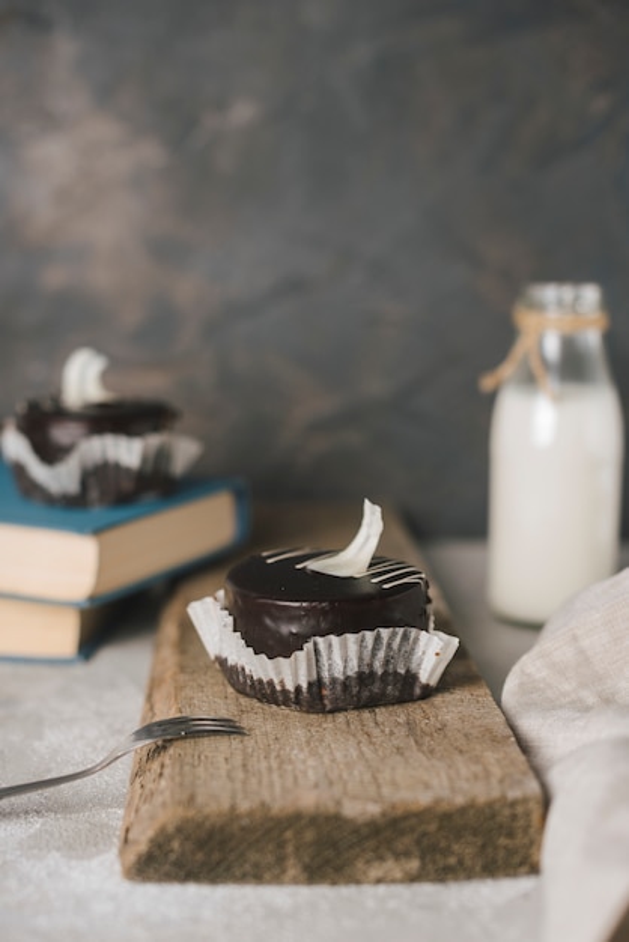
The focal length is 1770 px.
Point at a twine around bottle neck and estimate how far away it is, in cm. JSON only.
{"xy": [531, 343], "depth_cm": 70.4}
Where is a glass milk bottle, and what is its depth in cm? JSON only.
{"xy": [554, 455], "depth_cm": 70.8}
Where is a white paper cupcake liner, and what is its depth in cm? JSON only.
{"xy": [327, 662], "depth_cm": 56.6}
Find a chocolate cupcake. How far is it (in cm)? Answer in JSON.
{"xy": [327, 628], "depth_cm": 56.3}
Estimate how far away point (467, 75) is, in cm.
86.3
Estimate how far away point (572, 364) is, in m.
0.71
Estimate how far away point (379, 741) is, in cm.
54.6
